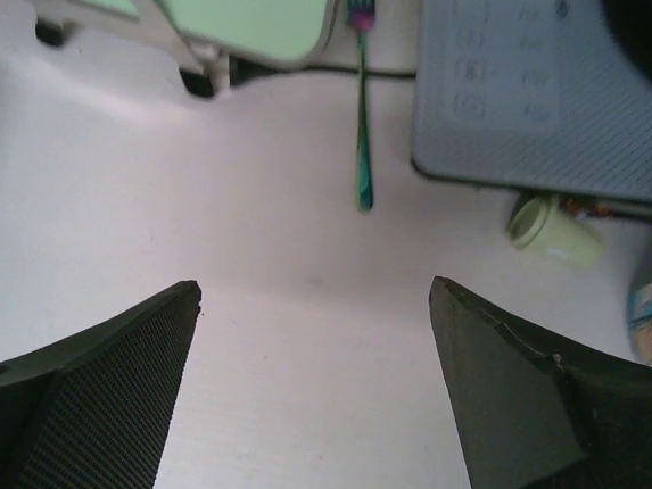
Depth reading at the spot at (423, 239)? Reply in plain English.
28.2 cm from the camera.
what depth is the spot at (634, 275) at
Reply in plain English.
It's roughly 27.4 cm from the lens.
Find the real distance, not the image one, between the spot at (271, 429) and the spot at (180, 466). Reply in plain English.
About 5.2 cm.
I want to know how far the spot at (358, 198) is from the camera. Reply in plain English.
The camera is 29.1 cm from the spot at (358, 198).
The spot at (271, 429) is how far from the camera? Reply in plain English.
Roughly 24.4 cm from the viewpoint.
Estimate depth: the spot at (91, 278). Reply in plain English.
It's 27.4 cm away.
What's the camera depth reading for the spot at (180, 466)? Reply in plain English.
About 23.7 cm from the camera.
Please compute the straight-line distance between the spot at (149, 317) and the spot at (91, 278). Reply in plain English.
It comes to 19.4 cm.
